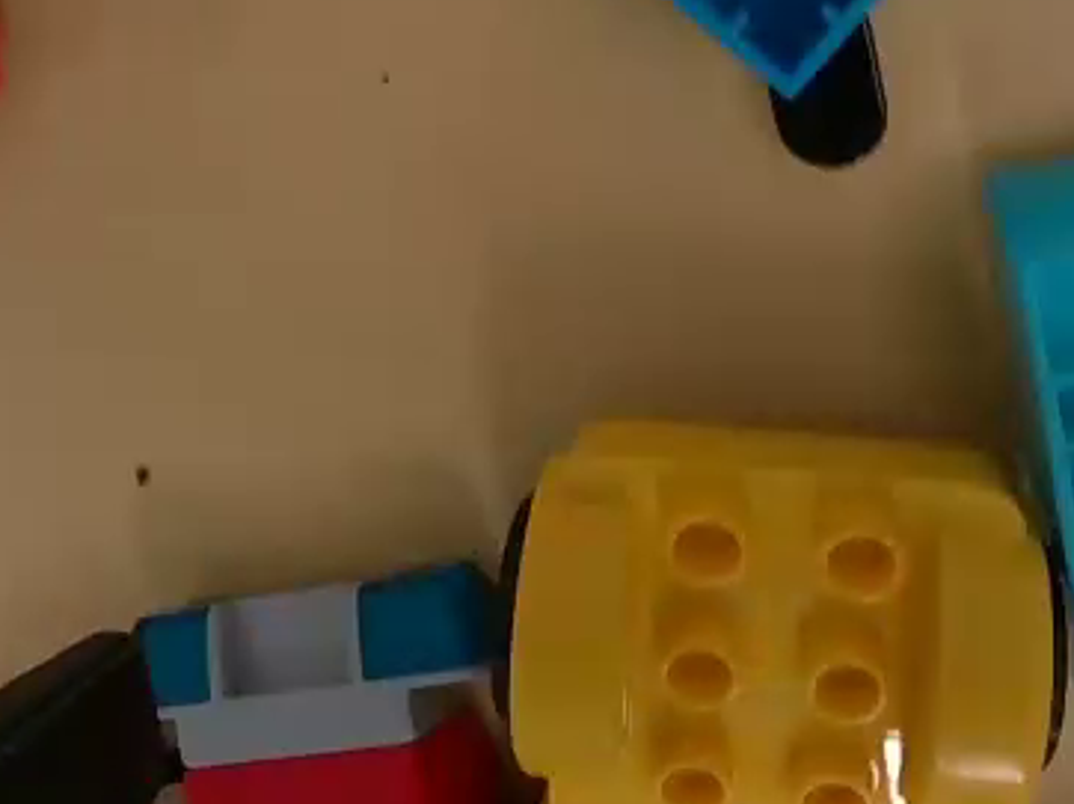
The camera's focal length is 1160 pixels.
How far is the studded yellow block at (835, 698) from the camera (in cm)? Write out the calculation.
Actual size ~ 5.6 cm
Edge pixels: (511, 698), (1057, 698)
Size in pixels = 1057 - 511 = 546 px
Depth = focal length * actual size / size in pixels = 1160 * 5.6 / 546 = 11.9 cm
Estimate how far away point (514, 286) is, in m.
0.142
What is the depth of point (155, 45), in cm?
13.8
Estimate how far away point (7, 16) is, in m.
0.139
